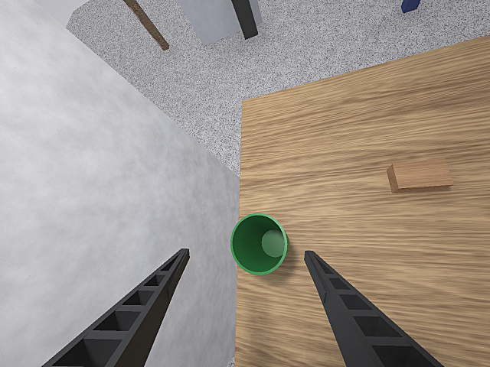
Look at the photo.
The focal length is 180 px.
Q1. Work out how far the cup is from the camera's viewpoint. Report lengths in m. Round it. Answer in JSON.
A1. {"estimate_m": 0.31}

Q2. need to line up on the block, how much each way
Report lengths in m. Round it. Answer in JSON. Count right and down as positive.
A2. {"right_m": 0.24, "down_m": -0.01}

Q3. How far am I from the surface at column 455, row 271, measured at the fingertips in m? Round it. Answer in JSON.
A3. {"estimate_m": 0.30}

Q4. how far do the fingers have to go forward to get to the block
Report lengths in m. Round it. Answer in JSON.
A4. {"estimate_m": 0.15}

